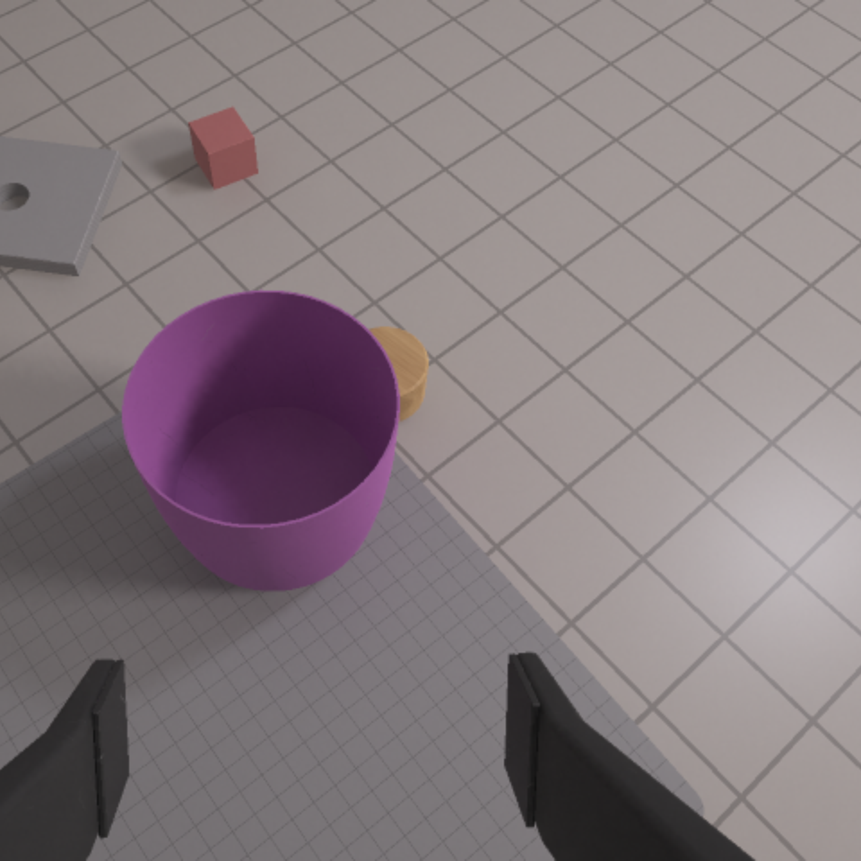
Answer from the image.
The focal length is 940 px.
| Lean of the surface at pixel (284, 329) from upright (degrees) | 2 degrees |
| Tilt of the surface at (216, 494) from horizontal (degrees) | 0 degrees |
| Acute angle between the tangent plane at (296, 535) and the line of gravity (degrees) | 1 degree |
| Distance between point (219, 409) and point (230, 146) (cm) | 18.5 cm |
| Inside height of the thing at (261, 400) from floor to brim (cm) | 9.4 cm |
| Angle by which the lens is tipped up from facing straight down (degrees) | 30 degrees |
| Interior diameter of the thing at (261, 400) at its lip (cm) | 12.0 cm |
